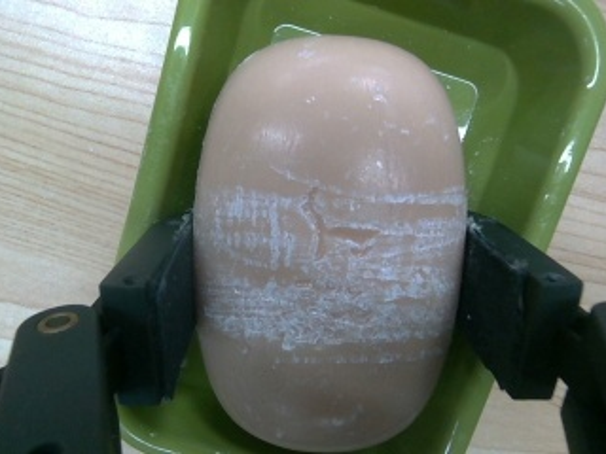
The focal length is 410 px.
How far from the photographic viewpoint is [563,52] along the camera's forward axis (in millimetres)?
88

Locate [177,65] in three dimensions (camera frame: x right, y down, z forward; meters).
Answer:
(-0.025, -0.033, 0.082)

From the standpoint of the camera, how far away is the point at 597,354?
6.1 cm

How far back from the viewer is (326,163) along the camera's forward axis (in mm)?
70

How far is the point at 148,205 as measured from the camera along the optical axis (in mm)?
88

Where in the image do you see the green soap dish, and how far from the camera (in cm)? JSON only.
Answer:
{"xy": [572, 123], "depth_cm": 8.9}

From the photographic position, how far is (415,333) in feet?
0.258

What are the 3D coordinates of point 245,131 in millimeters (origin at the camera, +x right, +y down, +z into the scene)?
(-10, -17, 72)

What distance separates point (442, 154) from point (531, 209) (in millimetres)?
35

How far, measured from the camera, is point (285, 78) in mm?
71

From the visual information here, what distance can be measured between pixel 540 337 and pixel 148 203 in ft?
0.261

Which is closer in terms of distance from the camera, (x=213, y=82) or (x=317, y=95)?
(x=317, y=95)

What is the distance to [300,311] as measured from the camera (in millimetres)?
76

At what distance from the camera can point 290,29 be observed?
4.29 inches

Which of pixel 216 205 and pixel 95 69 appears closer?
pixel 216 205

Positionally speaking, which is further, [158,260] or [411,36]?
[411,36]

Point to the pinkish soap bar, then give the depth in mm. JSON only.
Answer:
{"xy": [328, 235], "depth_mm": 72}

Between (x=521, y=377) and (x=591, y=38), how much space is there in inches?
2.65

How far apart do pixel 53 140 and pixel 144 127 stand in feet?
0.090
